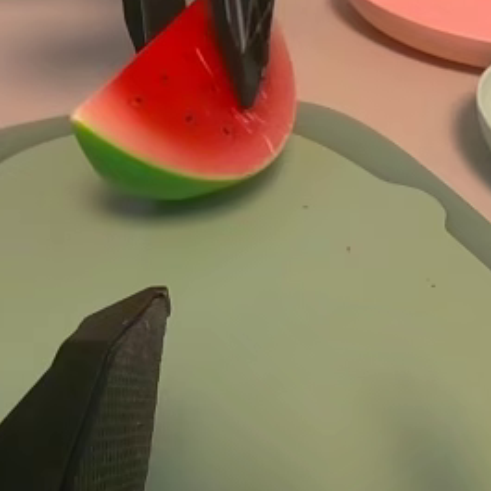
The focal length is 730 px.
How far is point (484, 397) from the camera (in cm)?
23.2
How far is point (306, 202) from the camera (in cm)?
30.4
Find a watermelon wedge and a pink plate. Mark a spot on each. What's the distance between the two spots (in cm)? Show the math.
Watermelon wedge: pixel (167, 134), depth ≈ 25.7 cm
Pink plate: pixel (464, 4), depth ≈ 50.4 cm
Difference across the image ≈ 20.5 cm
Depth difference = 50.4 - 25.7 = 24.7 cm
Straight-line distance = √(difference across the image² + depth difference²) = √(20.5² + 24.7²) = 32.1 cm
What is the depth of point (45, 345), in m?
0.222
